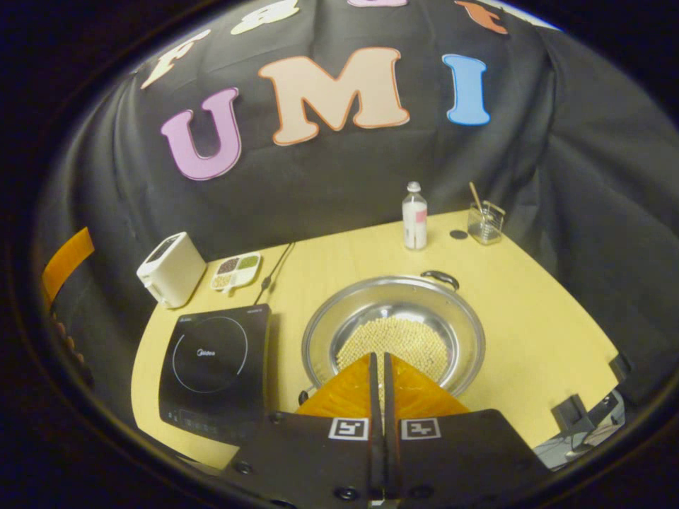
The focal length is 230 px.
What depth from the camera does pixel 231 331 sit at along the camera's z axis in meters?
0.395

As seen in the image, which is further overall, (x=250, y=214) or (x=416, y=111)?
(x=250, y=214)

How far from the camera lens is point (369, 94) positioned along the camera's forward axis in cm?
44.5

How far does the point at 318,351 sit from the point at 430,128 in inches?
26.56

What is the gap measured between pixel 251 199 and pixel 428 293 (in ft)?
1.865

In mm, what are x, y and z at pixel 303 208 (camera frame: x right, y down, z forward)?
(-114, -156, 673)

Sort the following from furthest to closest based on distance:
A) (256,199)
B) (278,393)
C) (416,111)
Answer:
(256,199)
(416,111)
(278,393)

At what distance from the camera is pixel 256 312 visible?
43.3 centimetres

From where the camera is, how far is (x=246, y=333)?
1.270ft

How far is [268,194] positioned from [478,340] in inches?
25.65

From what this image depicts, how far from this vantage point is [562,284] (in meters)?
0.588

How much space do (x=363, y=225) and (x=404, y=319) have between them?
419mm

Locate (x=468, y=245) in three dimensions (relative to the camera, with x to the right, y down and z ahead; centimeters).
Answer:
(35.1, -3.0, 54.9)

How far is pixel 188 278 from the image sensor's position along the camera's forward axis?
1.936ft

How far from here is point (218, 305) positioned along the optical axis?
21.58 inches

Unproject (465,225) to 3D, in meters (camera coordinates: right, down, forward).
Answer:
(0.392, -0.109, 0.633)

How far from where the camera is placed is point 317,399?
88 millimetres

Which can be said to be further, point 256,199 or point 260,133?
point 256,199

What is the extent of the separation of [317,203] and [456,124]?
499 mm

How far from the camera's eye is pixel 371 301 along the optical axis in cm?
40.1

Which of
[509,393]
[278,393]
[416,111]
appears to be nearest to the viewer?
[509,393]

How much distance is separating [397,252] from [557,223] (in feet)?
2.243

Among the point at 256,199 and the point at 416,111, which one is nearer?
the point at 416,111
